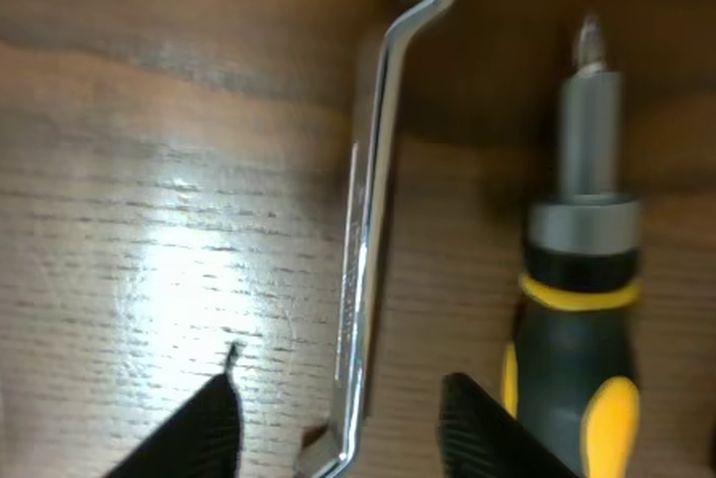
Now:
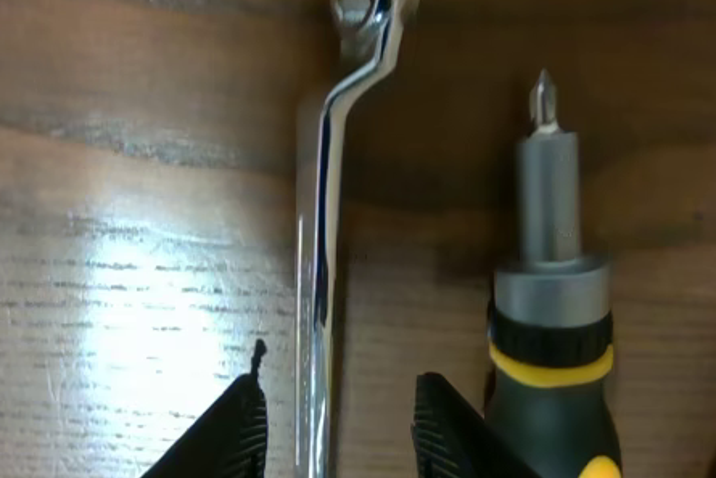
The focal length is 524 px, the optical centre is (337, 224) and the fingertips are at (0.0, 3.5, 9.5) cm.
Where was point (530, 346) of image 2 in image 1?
[559, 272]
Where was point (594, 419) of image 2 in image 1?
[615, 341]
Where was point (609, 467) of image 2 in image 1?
[627, 387]
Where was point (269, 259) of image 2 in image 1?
[321, 187]
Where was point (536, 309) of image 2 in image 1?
[568, 238]
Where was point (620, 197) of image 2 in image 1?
[653, 141]
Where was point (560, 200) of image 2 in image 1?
[598, 136]
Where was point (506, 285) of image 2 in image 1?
[540, 215]
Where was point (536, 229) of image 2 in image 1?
[574, 163]
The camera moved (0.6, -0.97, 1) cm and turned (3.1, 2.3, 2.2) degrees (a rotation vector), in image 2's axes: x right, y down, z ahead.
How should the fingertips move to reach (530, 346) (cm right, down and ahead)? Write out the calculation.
Same point in image 1: (559, 272)
Lens distortion: small
Without the rotation = (559, 272) rotated by (-3.1, -2.3, -2.2) degrees = (538, 292)
Parallax in y = 292 - 346 = -54 px
Pixels from centre = 292 - 224 = 68 px
Depth = (focal length × move down - pixels from centre × move ahead) / parallax = (524 × (-0.97) - 68 × 1) / (-54) = (-508.28 - 68) / (-54) = -576.28 / (-54) = 10.7 cm
Right of the camera = (x - centre x) × depth / focal length = (530 - 337) × 10.7 / 524 = 3.9 cm
Down from the camera = (y - centre y) × depth / focal length = (346 - 224) × 10.7 / 524 = 2.5 cm
Offset = (right, down, depth) - fingertips = (3.9, 2.5, 10.7) - (0.0, 3.5, 9.5) = (3.9, -1.0, 1.2) cm
If I closed now, would that point be between the fingertips? no
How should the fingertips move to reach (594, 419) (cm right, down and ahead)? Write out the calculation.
Same point in image 1: (615, 341)
Lens distortion: small
Without the rotation = (615, 341) rotated by (-3.1, -2.3, -2.2) degrees = (597, 358)
Parallax in y = 358 - 419 = -61 px
Pixels from centre = 358 - 224 = 134 px
Depth = (focal length × move down - pixels from centre × move ahead) / parallax = (524 × (-0.97) - 134 × 1) / (-61) = (-508.28 - 134) / (-61) = -642.28 / (-61) = 10.5 cm
Right of the camera = (x - centre x) × depth / focal length = (594 - 337) × 10.5 / 524 = 5.1 cm
Down from the camera = (y - centre y) × depth / focal length = (419 - 224) × 10.5 / 524 = 3.9 cm
Offset = (right, down, depth) - fingertips = (5.1, 3.9, 10.5) - (0.0, 3.5, 9.5) = (5.1, 0.4, 1.0) cm
If I closed now, would that point be between the fingertips? no
